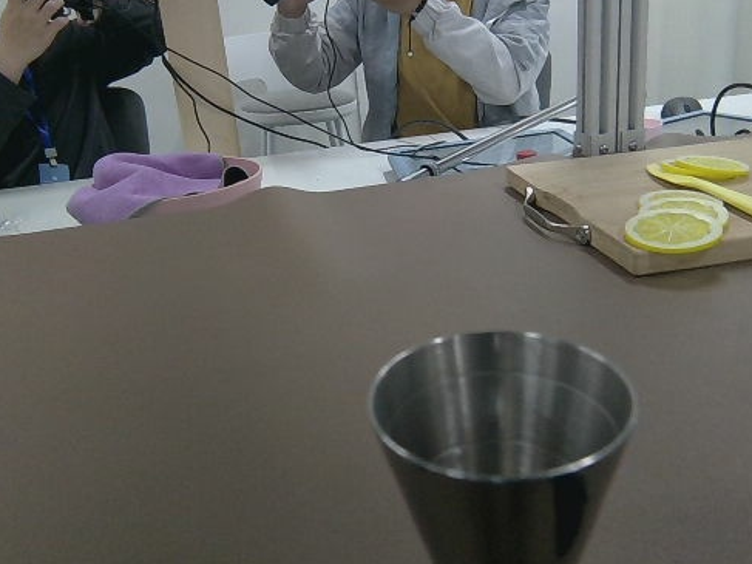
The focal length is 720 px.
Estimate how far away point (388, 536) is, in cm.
25.9
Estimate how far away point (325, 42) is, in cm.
148.7
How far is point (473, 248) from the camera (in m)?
0.525
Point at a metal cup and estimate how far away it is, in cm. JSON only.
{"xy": [505, 428], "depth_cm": 14.5}
